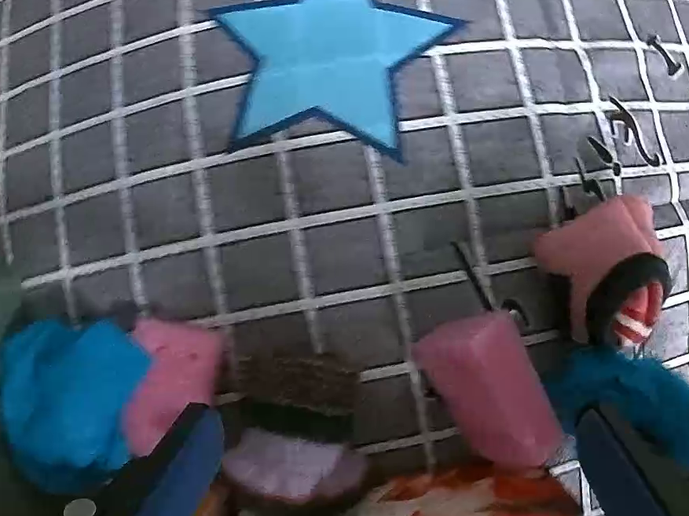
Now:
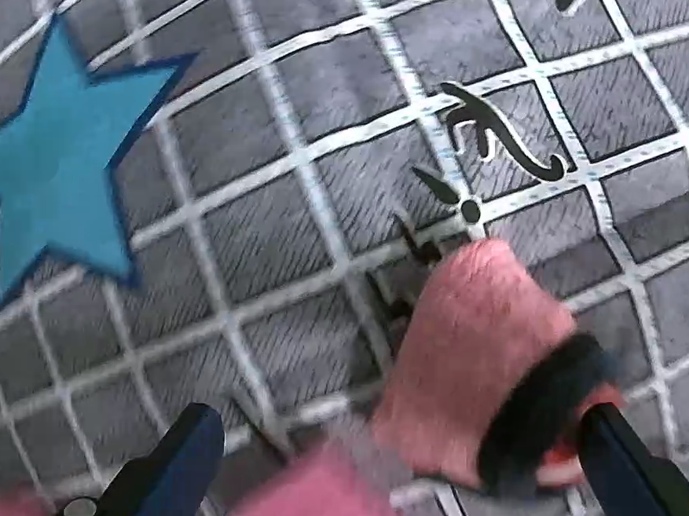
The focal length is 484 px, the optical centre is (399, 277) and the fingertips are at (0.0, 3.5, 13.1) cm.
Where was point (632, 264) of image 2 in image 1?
[687, 222]
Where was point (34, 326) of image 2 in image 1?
[278, 167]
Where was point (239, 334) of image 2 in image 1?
[475, 206]
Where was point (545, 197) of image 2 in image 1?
[650, 174]
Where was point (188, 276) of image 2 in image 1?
[443, 160]
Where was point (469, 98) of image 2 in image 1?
[621, 109]
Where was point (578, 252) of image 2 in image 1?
[662, 208]
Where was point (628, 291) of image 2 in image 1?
[684, 236]
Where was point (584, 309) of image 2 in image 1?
[663, 238]
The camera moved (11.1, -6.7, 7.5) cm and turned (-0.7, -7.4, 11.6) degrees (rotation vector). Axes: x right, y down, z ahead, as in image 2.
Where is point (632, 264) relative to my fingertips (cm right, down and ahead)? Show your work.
Match in image 1: (687, 222)
Lens distortion: too large to triangulate
Depth by eye ≈ 14.8 cm
Right of the camera ≈ 7.8 cm
Down from the camera ≈ -0.4 cm
From the fingertips = (right, down, depth) - fingertips = (7.8, -0.4, 14.8) - (0.0, 3.5, 13.1) = (7.8, -3.9, 1.7) cm
Would closing now pinch that exact spot? no
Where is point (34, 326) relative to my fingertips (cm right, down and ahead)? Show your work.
Match in image 1: (278, 167)
Lens distortion: too large to triangulate
Depth by eye ≈ 15.6 cm
Right of the camera ≈ -15.0 cm
Down from the camera ≈ 2.0 cm
From the fingertips = (right, down, depth) - fingertips = (-15.0, 2.0, 15.6) - (0.0, 3.5, 13.1) = (-15.0, -1.5, 2.5) cm
Would closing now pinch that exact spot? no
